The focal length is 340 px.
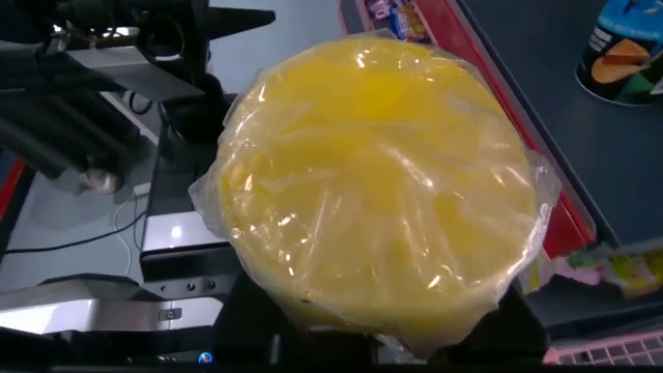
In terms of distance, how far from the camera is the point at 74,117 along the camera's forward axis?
135.6cm

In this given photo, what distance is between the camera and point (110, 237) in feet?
4.667

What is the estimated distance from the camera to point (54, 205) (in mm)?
1608

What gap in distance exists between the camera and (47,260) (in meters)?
1.443

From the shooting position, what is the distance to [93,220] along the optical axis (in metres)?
1.498

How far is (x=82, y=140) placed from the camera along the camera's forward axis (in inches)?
55.10

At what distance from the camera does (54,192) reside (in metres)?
1.650

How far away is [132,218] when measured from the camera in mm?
1449
